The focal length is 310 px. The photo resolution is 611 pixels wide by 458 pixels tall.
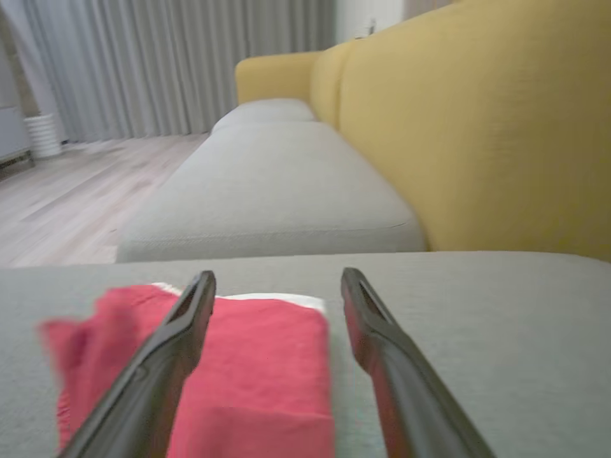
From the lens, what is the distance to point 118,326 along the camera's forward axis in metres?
0.18

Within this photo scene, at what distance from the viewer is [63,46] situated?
117.44 inches

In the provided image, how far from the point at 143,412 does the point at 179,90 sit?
12.405 ft

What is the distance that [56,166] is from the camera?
2.38 meters

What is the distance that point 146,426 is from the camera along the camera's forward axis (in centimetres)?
5.5

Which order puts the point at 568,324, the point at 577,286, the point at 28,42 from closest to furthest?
the point at 568,324 < the point at 577,286 < the point at 28,42

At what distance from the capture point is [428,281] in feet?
1.06

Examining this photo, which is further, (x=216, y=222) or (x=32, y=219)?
(x=32, y=219)

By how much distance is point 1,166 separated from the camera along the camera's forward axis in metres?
2.48

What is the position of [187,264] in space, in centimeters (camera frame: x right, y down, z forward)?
(-14.1, 4.2, 36.3)

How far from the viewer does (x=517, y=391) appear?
0.20m

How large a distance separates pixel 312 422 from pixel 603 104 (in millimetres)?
517

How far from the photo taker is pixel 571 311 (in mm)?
285

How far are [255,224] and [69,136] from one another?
3.91 meters

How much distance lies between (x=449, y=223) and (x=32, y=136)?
3.39 m

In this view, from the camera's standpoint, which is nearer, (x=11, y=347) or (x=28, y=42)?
(x=11, y=347)

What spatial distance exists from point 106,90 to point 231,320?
3922 millimetres

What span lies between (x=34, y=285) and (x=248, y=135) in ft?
2.98

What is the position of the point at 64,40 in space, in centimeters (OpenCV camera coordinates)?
(-237.6, -188.0, 296.8)

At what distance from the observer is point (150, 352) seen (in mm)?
71

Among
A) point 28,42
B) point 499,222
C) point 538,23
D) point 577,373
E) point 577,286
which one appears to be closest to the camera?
point 577,373

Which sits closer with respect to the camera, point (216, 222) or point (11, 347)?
point (11, 347)

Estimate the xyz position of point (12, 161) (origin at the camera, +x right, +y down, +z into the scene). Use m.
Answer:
(-2.600, -0.617, 2.555)
